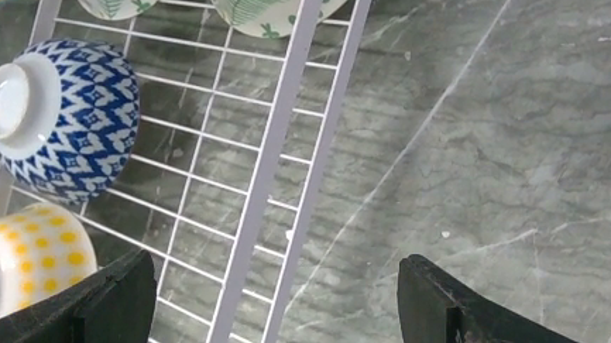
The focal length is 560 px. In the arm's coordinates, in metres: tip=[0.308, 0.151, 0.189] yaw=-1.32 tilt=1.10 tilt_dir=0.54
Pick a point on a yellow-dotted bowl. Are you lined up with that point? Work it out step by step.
Yellow-dotted bowl: at (21, 259)
Where the gripper would land if lowered vertically: (449, 265)
Offset right in the picture ≈ -0.243 m
Offset up in the picture ≈ 0.003 m
Picture right, in the arm's axes = (cos(yaw), sin(yaw)) = (cos(-1.32), sin(-1.32)) = (0.248, -0.969)
Picture up, in the arm's axes = (-sin(yaw), cos(yaw)) = (0.969, 0.248)
Move = offset right × picture right + offset up × picture up = -0.243 × (0.248, -0.969) + 0.003 × (0.969, 0.248) = (-0.057, 0.236) m
Target = tip + move = (0.308, 0.151) + (-0.057, 0.236) = (0.251, 0.387) m
Length of the move = √((-0.057)² + 0.236²) = 0.243 m
Lined up (within 0.02 m)? 0.243 ≥ 0.02, so no
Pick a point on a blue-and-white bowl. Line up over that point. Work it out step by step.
Blue-and-white bowl: at (58, 107)
Where the gripper would land if lowered vertically: (449, 265)
Offset right in the picture ≈ -0.209 m
Offset up in the picture ≈ 0.094 m
Picture right, in the arm's axes = (cos(yaw), sin(yaw)) = (cos(-1.32), sin(-1.32)) = (0.248, -0.969)
Picture up, in the arm's axes = (-sin(yaw), cos(yaw)) = (0.969, 0.248)
Move = offset right × picture right + offset up × picture up = -0.209 × (0.248, -0.969) + 0.094 × (0.969, 0.248) = (0.039, 0.226) m
Target = tip + move = (0.308, 0.151) + (0.039, 0.226) = (0.347, 0.377) m
Length of the move = √(0.039² + 0.226²) = 0.229 m
Already lined up (within 0.02 m)? 0.229 ≥ 0.02, so no
